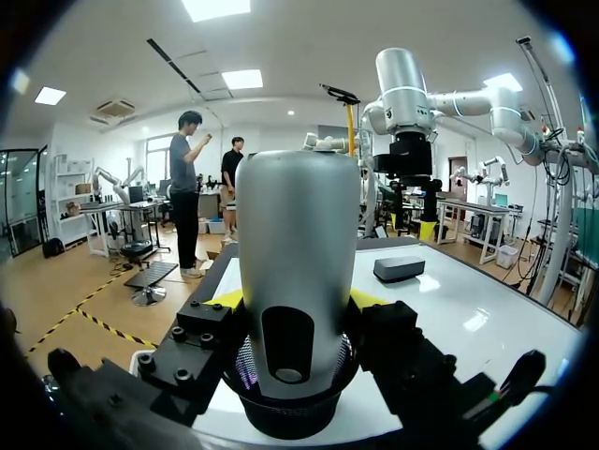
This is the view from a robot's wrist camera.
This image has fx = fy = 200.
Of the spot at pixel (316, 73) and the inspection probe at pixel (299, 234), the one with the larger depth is the spot at pixel (316, 73).
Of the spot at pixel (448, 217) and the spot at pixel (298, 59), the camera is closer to the spot at pixel (298, 59).
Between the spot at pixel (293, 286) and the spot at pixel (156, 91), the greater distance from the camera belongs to the spot at pixel (156, 91).
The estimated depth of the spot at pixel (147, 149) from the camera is 4.4 meters.
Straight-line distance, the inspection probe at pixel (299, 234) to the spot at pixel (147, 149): 6.6 meters.
